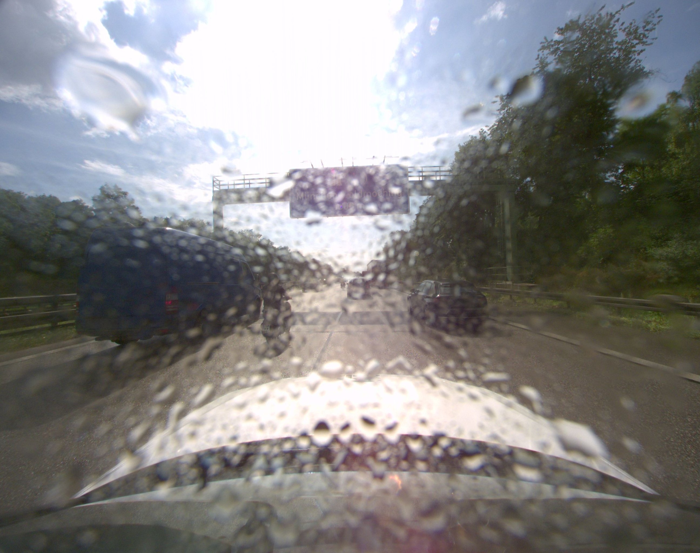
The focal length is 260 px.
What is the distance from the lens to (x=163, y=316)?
499 centimetres

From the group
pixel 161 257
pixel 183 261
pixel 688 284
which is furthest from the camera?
pixel 688 284

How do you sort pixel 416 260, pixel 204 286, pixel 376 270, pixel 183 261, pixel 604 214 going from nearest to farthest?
pixel 183 261, pixel 204 286, pixel 604 214, pixel 376 270, pixel 416 260

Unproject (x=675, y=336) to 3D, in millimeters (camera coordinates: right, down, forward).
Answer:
(7515, 1419, 6131)

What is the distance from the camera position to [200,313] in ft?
20.9

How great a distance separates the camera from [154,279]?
16.0 ft

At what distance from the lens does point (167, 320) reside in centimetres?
506

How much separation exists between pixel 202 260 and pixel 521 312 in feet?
37.5

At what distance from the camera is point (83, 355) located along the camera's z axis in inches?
190

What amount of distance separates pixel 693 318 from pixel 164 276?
1436 cm

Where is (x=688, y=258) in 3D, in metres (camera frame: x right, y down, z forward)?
(11.73, -0.58, 9.21)

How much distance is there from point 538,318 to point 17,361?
1343cm

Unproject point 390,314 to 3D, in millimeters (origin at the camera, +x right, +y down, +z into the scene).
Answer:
(1451, 1584, 10628)

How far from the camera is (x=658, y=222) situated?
1302 centimetres

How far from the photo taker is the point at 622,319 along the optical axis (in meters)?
8.01

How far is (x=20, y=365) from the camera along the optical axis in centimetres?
487

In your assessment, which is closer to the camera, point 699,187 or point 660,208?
point 699,187

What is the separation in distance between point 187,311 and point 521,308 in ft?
42.0

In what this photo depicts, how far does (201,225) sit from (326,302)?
2448 inches

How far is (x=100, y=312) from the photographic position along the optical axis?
4737 mm

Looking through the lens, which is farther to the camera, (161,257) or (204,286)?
(204,286)

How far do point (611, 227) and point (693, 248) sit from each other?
668 centimetres

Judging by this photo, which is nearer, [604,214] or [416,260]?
[604,214]
